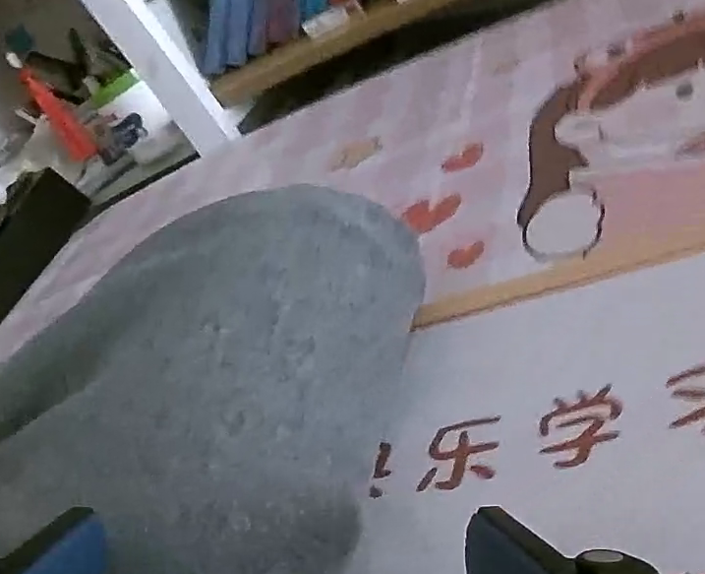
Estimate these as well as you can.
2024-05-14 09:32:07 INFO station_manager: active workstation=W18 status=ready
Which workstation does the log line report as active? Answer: Workstation W18
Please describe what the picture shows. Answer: A large grey fabric-like item lies across a pink and white mat printed with hearts, a cartoon figure and Chinese characters, with shelves and assorted objects behind it.
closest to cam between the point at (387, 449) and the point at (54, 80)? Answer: the point at (387, 449)
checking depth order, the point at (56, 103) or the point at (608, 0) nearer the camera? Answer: the point at (608, 0)
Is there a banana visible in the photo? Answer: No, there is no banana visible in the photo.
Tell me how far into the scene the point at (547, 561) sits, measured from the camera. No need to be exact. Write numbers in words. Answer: ten centimetres
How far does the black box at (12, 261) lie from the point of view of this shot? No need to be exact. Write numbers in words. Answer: sixty-seven centimetres
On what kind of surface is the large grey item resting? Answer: A printed pink and white mat
